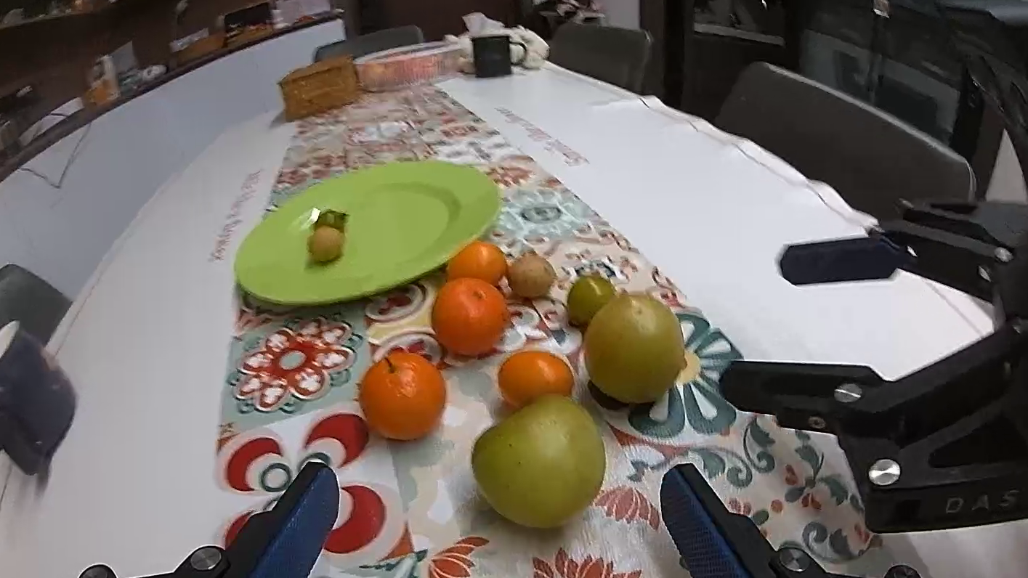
(1) What distance is there between the wicker box seen at 328,84 and the black mug seen at 494,48? Give it in metres.
Solution: Straight-line distance, the wicker box seen at 328,84 to the black mug seen at 494,48: 0.350 m.
(2) Before the grasp: does the yellow-green round fruit seen at 538,467 fit within a 0.03 m grip aperture? Write 1 for yes and 0 for no.
Solution: 0
(3) What's the camera depth reading for the black mug seen at 494,48? Give it in metres.
Solution: The depth at the black mug seen at 494,48 is 0.781 m.
(4) Where along the depth axis is the lime green plate, counting from the camera? Give it in metres.
Solution: The distance between the lens and the lime green plate is 0.359 m.
